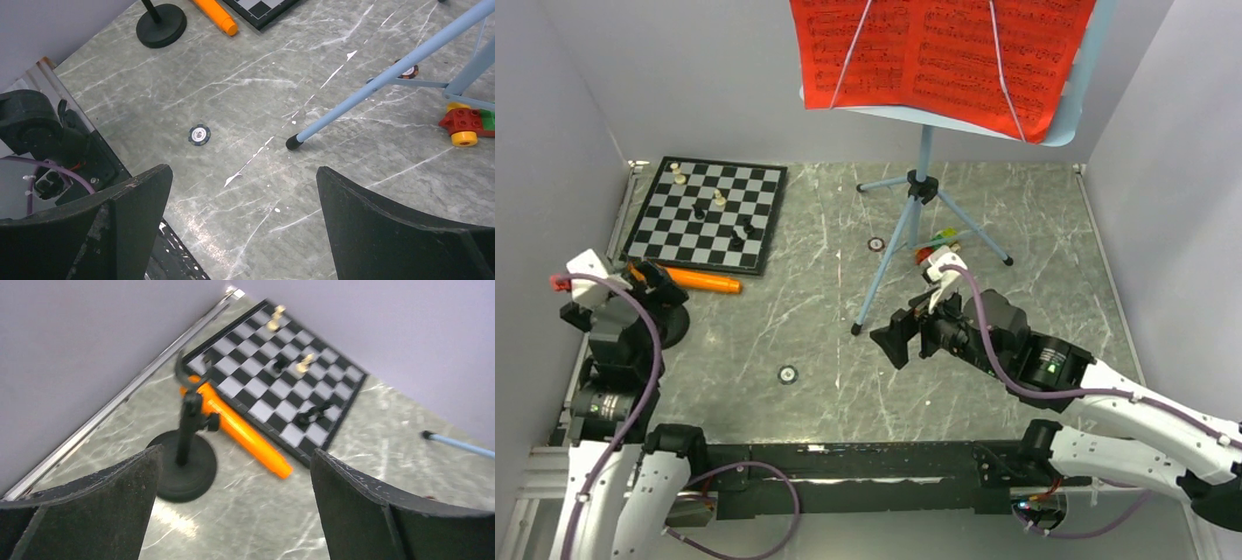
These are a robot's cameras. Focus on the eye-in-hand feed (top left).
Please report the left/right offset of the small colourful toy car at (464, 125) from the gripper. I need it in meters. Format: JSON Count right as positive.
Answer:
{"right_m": 0.288}
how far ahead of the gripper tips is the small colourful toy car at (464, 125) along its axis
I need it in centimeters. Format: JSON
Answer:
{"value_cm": 14.8}
